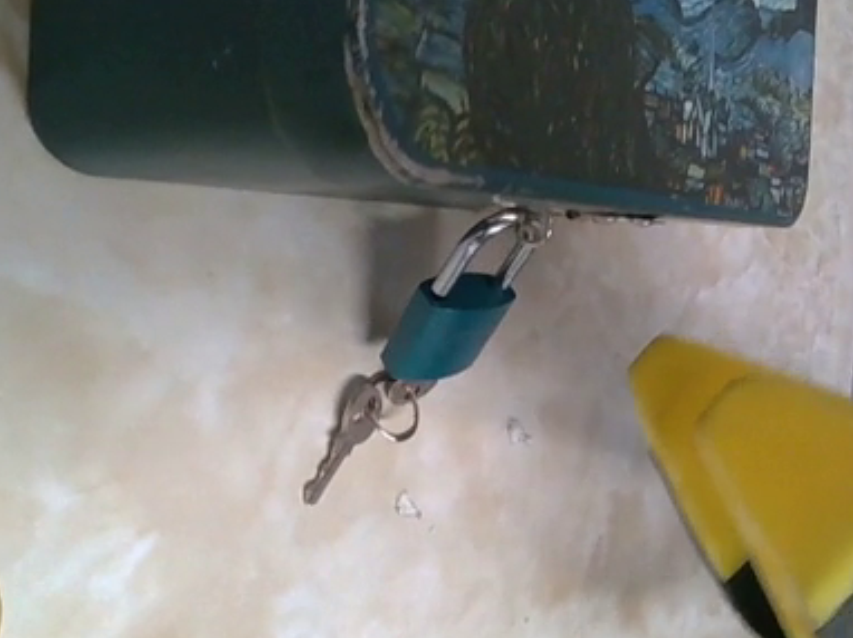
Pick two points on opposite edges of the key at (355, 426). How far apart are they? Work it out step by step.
Actual size ≈ 2.9 cm
Edge pixels: (321, 498), (376, 384)
Size in the image = sqrt((376 - 321)^2 + (498 - 384)^2) = 127 px
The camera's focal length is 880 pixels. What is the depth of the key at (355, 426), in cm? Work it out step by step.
Depth = focal length * actual size / size in the image = 880 * 2.9 / 127 = 20.1 cm
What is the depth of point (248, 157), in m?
0.114
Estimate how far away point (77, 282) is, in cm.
14.9
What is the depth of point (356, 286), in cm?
20.4
